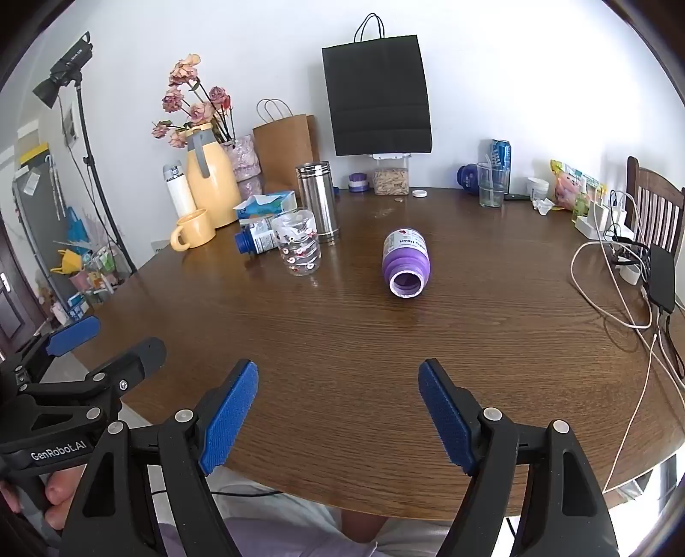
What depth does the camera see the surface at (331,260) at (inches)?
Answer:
~17.5 inches.
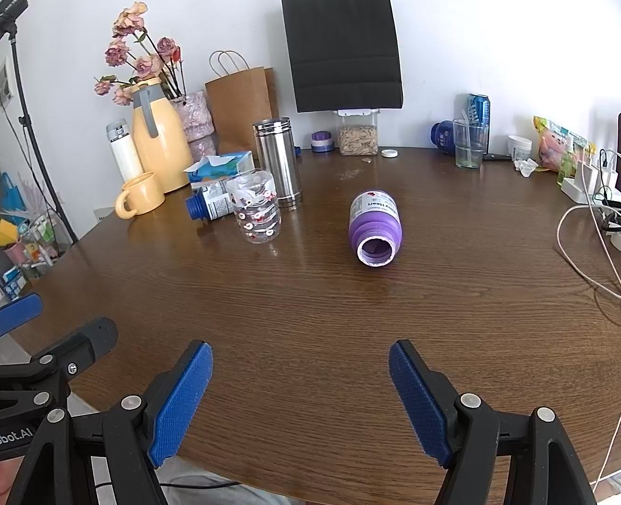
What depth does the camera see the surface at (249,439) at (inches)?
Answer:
~7.3 inches.
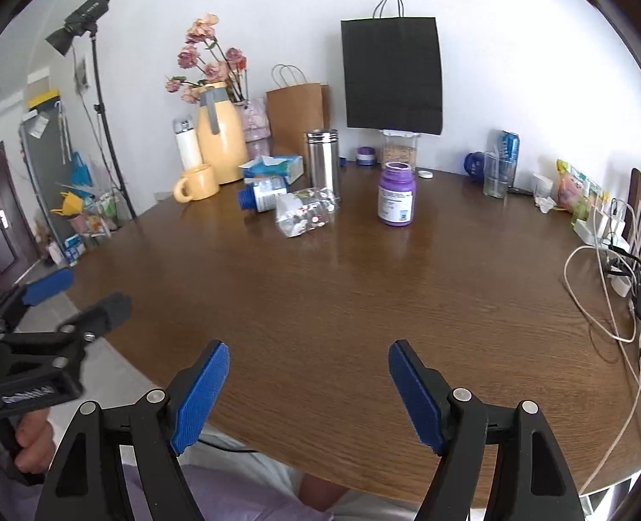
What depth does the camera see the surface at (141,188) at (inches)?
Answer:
~53.9 inches.
